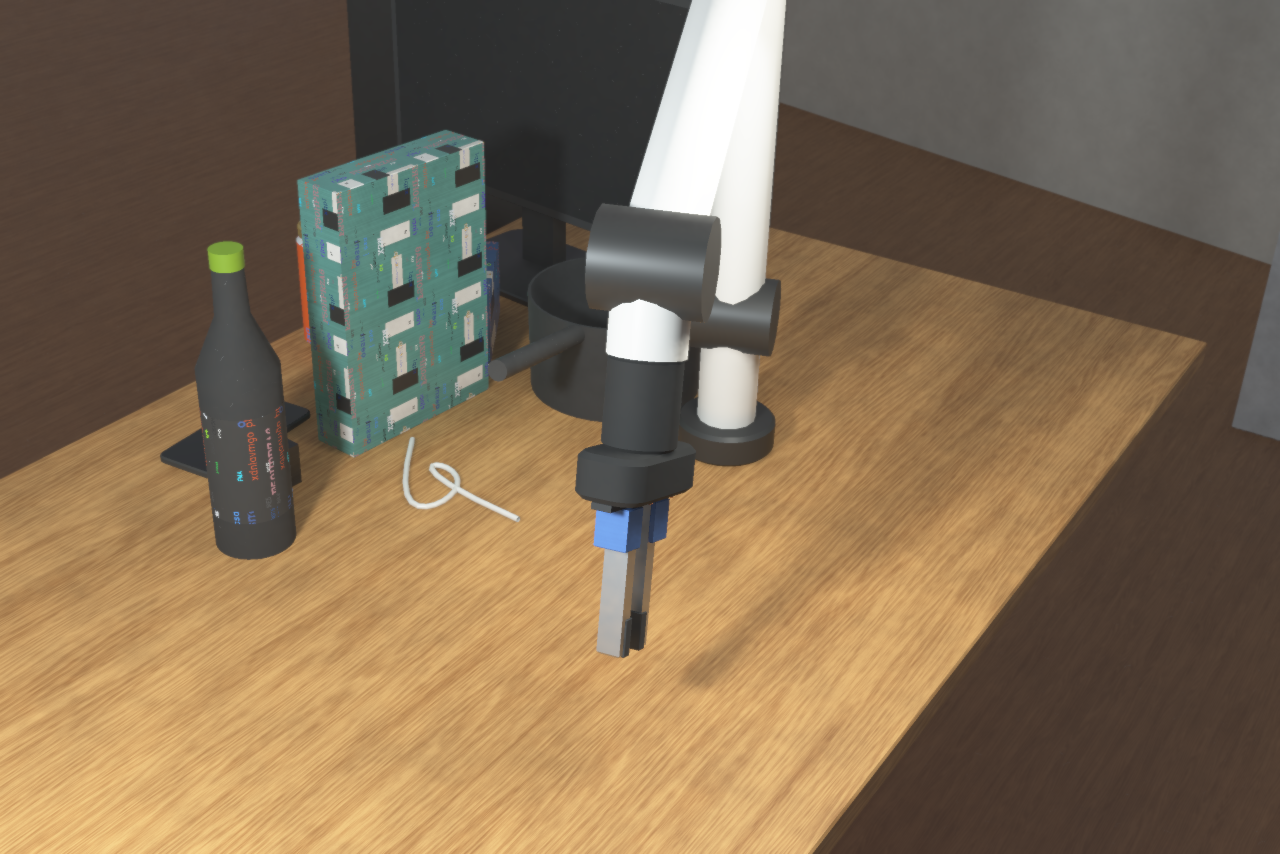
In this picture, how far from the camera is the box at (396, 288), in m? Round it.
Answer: 1.6 meters
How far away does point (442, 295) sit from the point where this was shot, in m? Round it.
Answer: 1.7 meters
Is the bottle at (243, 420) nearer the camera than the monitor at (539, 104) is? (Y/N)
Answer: Y
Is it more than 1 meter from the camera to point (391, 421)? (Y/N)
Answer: Y
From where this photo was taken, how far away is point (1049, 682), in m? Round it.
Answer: 2.7 meters
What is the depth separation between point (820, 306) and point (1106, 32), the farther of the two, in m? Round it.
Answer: 2.4 meters
